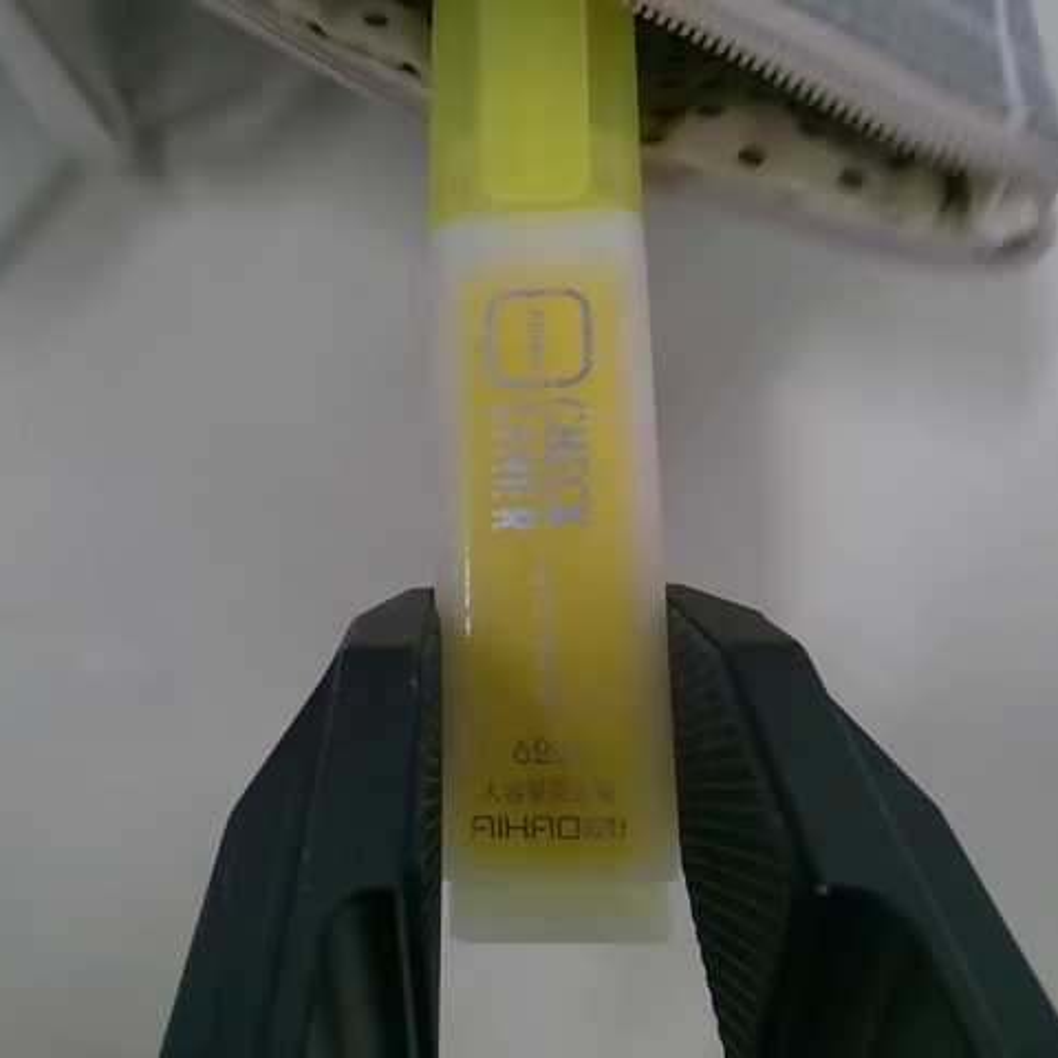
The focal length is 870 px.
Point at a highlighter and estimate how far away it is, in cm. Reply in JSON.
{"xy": [545, 439], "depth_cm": 8.9}
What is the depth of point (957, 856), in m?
0.06
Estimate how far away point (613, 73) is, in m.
0.10
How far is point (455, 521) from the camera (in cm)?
9.0
